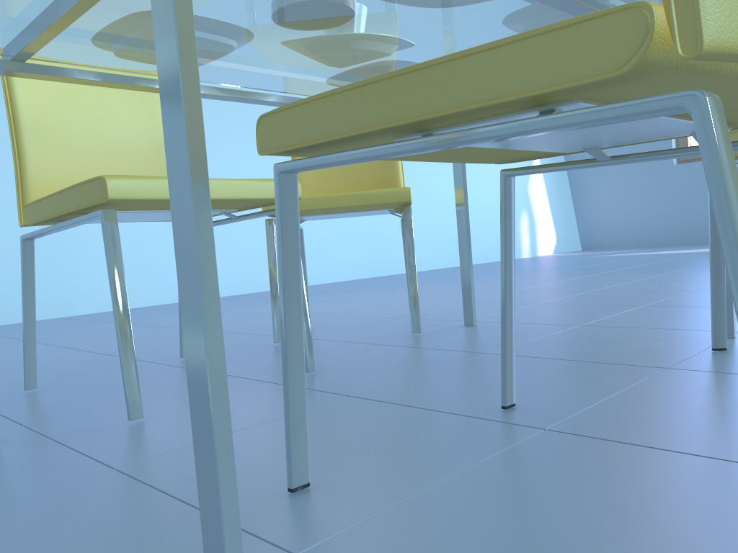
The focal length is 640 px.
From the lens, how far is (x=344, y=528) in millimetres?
557

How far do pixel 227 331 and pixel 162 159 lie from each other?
2.42 ft

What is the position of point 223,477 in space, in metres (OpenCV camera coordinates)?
(-0.10, 0.14, 0.45)

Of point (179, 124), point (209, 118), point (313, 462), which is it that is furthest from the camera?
point (209, 118)

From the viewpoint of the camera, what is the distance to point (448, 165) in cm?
503

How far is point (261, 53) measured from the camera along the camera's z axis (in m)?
1.08

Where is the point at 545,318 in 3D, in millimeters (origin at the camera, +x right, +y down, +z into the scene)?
(483, 116, 1752)

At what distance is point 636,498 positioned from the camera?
22.4 inches

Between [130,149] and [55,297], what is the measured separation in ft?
6.65

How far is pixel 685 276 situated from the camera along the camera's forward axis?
2.65 m

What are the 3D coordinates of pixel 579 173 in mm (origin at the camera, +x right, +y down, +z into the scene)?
(2056, -1012, 6254)

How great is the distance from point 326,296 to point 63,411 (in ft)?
6.80

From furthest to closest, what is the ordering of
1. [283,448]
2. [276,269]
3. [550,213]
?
1. [550,213]
2. [276,269]
3. [283,448]

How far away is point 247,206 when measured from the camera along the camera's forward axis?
1256mm

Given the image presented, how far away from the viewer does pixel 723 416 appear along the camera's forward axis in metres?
0.78

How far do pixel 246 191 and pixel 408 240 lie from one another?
602mm

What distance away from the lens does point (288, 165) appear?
0.59 metres

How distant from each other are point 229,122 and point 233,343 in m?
2.33

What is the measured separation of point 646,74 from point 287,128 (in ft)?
1.05

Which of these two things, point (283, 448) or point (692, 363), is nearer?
point (283, 448)

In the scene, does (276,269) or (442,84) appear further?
(276,269)

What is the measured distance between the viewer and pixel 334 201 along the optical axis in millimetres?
1629

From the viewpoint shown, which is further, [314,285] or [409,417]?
[314,285]
